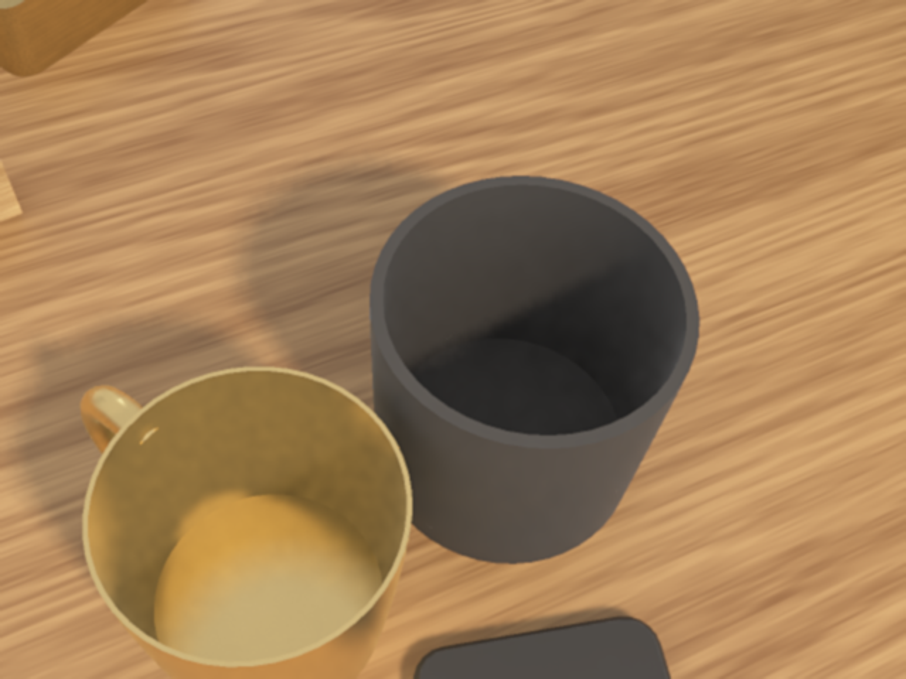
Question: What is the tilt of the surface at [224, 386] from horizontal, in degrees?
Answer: ~88°

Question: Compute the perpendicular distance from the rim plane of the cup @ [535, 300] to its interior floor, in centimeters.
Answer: ~7.7 centimetres

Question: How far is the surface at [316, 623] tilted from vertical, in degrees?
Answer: ~90°

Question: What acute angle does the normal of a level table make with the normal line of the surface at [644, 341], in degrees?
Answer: ~89°

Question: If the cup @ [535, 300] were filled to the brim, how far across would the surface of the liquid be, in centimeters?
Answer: ~8.0 centimetres

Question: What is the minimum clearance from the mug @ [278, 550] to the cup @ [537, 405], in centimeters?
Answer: ~0.7 centimetres

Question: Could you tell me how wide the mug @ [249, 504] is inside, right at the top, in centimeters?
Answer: ~7.5 centimetres

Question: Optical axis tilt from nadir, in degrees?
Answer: ~33°

